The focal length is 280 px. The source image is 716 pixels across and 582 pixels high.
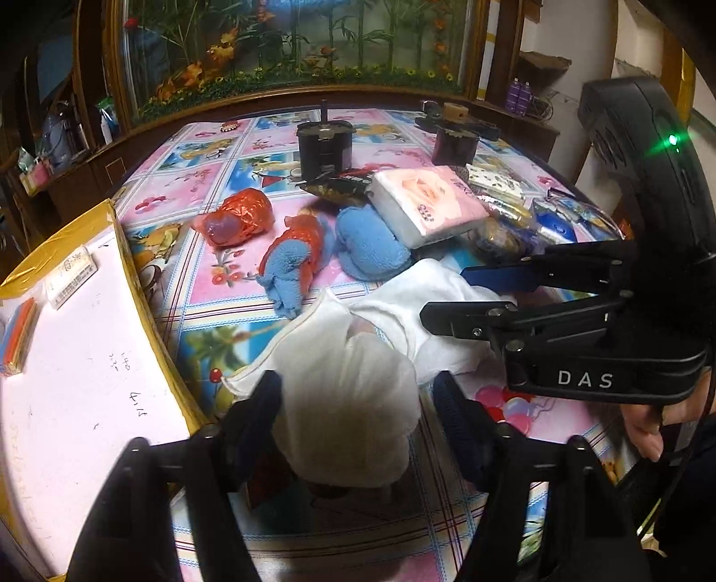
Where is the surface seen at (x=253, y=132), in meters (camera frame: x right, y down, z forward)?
(-0.200, -0.325, 0.430)

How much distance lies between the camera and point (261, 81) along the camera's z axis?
93.2 cm

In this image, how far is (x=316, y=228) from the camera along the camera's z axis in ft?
0.573

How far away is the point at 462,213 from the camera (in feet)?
0.554

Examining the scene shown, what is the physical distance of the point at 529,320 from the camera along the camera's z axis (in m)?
0.092

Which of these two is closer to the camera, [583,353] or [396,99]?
[583,353]

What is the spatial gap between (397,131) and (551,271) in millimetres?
423

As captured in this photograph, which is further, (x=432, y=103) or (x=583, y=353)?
(x=432, y=103)

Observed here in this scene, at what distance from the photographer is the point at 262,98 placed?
94.1 cm

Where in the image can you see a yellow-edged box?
(142, 287)

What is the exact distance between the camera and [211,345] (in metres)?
0.152

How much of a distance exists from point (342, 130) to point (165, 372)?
0.267m

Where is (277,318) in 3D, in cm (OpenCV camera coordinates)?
(-5.0, 1.1, 16.8)

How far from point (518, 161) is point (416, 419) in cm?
51.1

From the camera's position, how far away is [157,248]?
21.0 centimetres

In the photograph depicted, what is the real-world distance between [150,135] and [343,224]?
4.775 feet

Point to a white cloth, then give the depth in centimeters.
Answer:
(348, 394), 11.1 centimeters

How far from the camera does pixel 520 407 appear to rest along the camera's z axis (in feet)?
0.438

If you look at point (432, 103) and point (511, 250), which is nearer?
point (511, 250)
